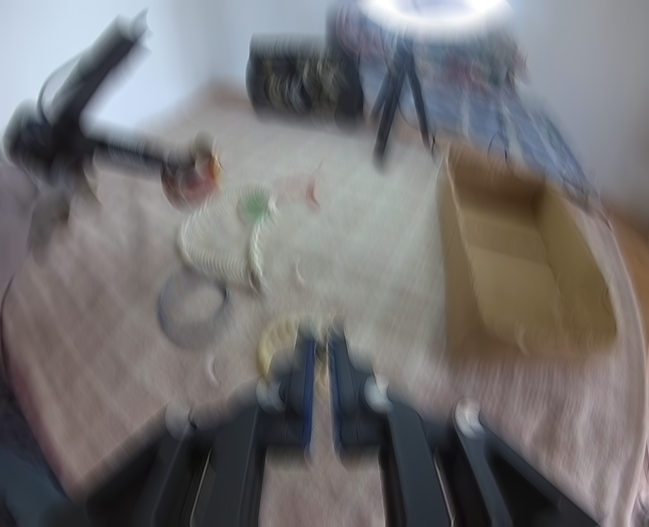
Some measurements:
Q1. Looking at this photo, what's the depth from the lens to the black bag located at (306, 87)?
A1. 48.0 centimetres.

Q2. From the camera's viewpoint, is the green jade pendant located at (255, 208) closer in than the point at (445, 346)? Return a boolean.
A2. False

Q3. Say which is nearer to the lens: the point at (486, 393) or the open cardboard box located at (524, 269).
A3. The point at (486, 393).

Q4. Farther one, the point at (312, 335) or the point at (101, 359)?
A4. The point at (101, 359).

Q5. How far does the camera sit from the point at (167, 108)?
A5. 54.0 centimetres.

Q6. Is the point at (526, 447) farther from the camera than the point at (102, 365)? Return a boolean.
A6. False

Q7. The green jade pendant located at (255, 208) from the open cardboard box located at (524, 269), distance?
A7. 32.3 centimetres.

